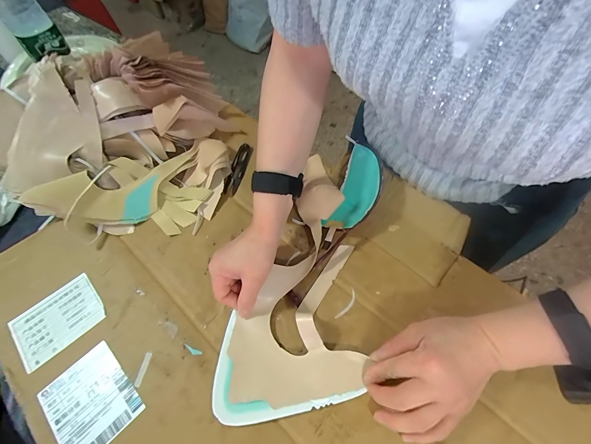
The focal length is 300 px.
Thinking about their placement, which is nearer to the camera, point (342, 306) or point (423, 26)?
point (423, 26)

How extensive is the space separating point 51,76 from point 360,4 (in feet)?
1.503

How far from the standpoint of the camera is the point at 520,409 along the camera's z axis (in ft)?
1.042

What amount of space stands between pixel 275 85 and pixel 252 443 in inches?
14.85

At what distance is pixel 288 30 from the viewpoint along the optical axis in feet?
0.940

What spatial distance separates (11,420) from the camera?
322 mm

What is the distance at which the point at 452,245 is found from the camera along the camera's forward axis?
0.402 meters

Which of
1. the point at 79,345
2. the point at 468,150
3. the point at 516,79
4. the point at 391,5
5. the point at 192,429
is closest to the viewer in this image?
the point at 516,79

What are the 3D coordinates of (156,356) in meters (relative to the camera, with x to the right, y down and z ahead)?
(-0.163, 0.158, 0.351)

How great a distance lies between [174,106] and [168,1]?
80.85 inches

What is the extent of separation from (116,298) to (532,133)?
44.9 centimetres

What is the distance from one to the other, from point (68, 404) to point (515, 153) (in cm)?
46.9

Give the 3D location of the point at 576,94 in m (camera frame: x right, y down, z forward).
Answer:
(0.131, -0.060, 0.142)

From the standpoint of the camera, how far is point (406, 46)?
182 mm

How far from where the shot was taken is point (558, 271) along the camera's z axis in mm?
1104

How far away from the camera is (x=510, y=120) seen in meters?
0.166

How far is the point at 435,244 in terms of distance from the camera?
0.409 m

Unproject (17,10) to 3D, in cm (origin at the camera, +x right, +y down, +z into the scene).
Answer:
(-46.4, -35.2, 48.1)

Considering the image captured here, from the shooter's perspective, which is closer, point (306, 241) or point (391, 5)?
point (391, 5)

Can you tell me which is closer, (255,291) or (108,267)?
(255,291)

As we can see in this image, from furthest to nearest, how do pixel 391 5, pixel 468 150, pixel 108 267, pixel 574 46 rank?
pixel 108 267 → pixel 468 150 → pixel 391 5 → pixel 574 46

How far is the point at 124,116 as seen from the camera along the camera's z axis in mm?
444

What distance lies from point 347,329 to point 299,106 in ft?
0.881
